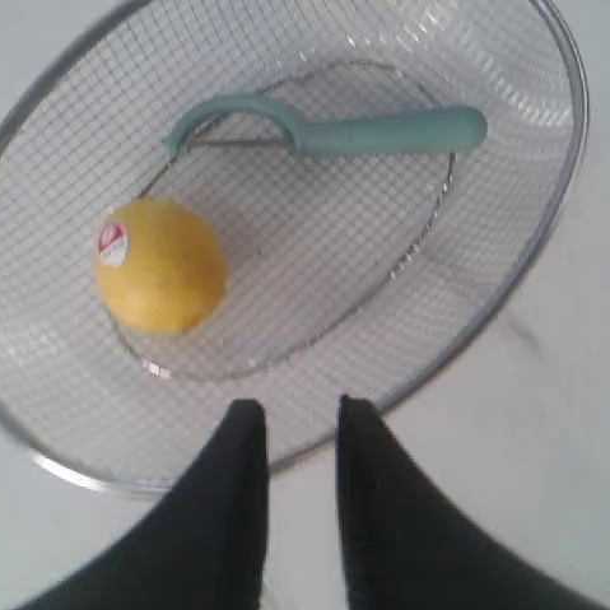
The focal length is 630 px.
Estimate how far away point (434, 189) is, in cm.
33.8
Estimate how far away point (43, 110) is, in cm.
29.5
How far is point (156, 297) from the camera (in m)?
0.27
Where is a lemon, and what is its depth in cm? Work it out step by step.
Location: (159, 255)
Edges: (156, 333), (166, 200)
Span in the image = sqrt((166 - 156)^2 + (333 - 200)^2) = 133 px
Physical span ≈ 6.0 cm
Depth = focal length * physical span / span in the image = 630 * 6.0 / 133 = 28.4 cm
